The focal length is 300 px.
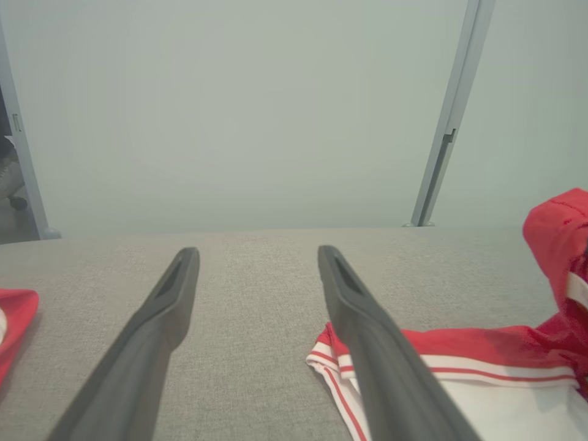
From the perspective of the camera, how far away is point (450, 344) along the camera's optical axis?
25.2cm

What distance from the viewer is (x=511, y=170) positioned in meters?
0.917

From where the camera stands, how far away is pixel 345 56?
685 mm

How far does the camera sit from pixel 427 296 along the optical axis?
0.330m

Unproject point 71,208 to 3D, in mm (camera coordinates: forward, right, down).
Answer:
(665, -527, -30)

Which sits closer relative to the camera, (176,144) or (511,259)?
(511,259)

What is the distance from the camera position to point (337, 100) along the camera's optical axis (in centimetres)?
71.8

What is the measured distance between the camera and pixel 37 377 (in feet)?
0.625

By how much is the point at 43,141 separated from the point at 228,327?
645 mm

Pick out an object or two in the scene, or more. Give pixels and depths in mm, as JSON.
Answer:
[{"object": "garment", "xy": [489, 380], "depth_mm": 228}]

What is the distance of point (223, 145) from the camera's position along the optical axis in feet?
2.274

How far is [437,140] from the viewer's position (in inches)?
32.46

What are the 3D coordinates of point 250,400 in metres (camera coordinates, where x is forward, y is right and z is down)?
(0.199, -0.030, 0.123)

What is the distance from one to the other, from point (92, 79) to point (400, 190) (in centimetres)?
77.4

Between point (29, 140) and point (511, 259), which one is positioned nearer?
point (511, 259)

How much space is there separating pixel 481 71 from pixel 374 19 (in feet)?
1.005

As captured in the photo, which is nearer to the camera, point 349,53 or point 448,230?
point 448,230

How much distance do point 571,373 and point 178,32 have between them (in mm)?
744
